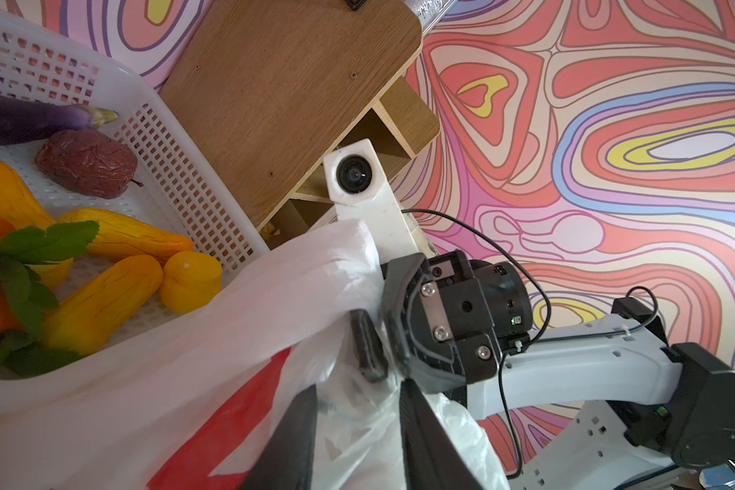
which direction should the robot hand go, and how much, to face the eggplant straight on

34.0 centimeters left; 6.0 centimeters up

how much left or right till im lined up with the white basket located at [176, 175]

24.2 centimeters left

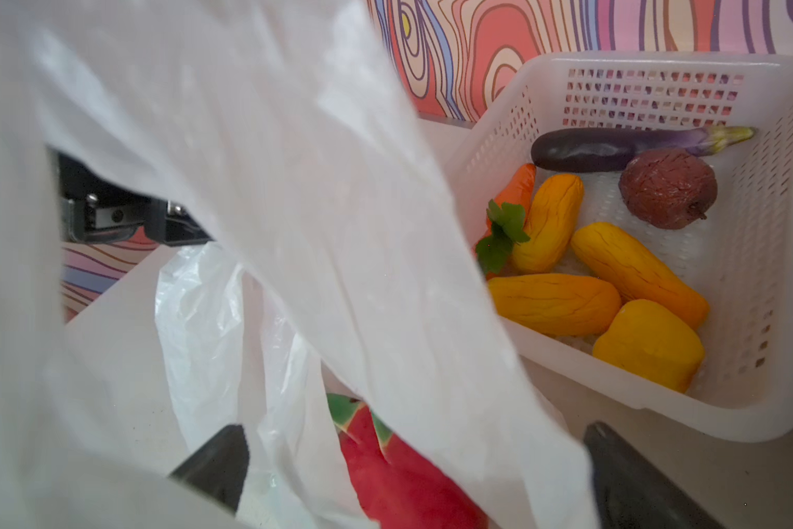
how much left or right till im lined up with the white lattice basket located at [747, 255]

25.5 centimeters right

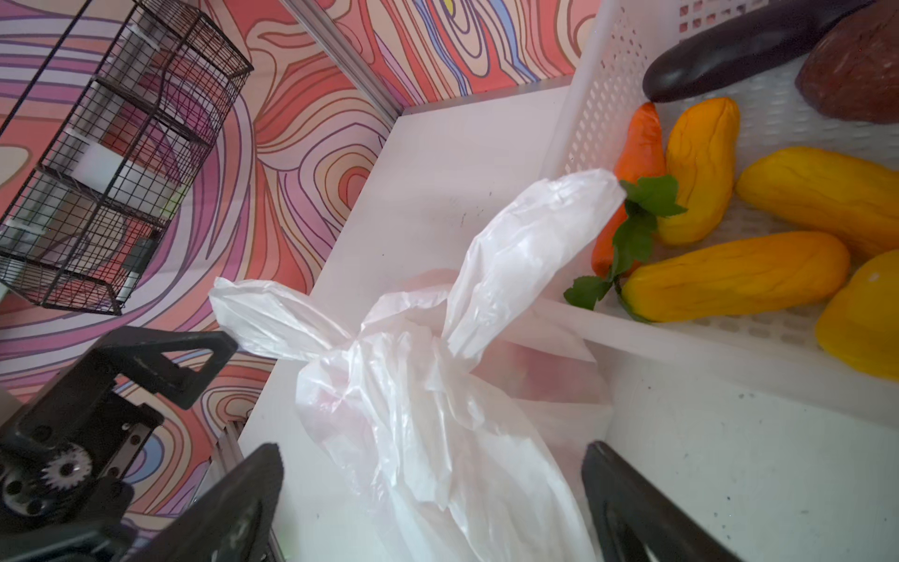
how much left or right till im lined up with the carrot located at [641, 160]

17.6 centimeters right

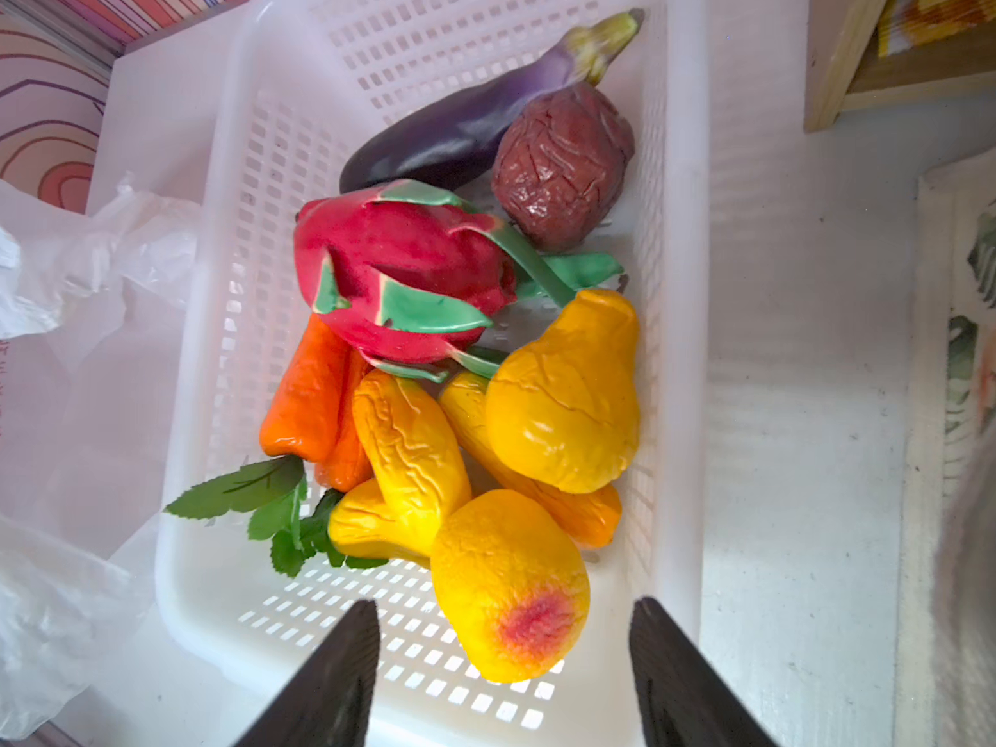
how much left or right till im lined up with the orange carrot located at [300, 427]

11.3 centimeters left

